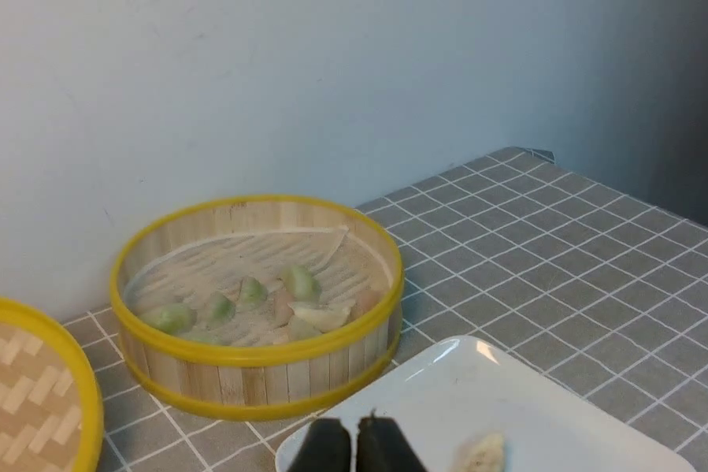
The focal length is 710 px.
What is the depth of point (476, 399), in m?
0.587
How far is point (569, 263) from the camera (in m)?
0.765
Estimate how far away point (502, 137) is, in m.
0.991
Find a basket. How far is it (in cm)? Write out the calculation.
Position in the image: (257, 380)
Edges: (113, 307), (400, 307)
Apparent span = 400 - 113 = 287 px
True span ≈ 23.6 cm
Depth = focal length · true span / apparent span = 710 · 23.6 / 287 = 58.4 cm
